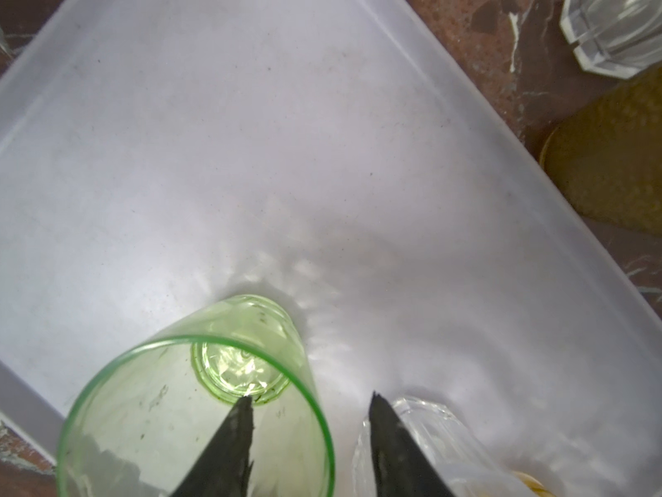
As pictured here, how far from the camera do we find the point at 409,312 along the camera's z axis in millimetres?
159

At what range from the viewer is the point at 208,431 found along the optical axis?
13.6cm

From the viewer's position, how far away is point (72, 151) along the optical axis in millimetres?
130

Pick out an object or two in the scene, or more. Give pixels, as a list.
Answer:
- short green glass [178,387]

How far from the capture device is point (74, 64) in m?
0.12

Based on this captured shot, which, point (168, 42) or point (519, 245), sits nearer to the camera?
point (168, 42)

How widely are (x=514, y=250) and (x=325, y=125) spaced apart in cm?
12.0

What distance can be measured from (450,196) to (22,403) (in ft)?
0.82

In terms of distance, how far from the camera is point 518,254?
0.532 ft

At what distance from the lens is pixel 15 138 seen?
0.411 ft

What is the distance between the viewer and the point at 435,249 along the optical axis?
0.16 metres

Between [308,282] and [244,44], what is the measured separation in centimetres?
11.6

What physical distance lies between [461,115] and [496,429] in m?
0.17

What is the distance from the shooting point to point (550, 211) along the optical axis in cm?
15.6

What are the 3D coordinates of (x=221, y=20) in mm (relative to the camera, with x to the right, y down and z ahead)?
(-54, -104, 133)

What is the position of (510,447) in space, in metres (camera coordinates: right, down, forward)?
(0.105, 0.110, 0.174)

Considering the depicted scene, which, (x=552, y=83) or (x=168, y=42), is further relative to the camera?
(x=552, y=83)

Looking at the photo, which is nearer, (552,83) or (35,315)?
(35,315)
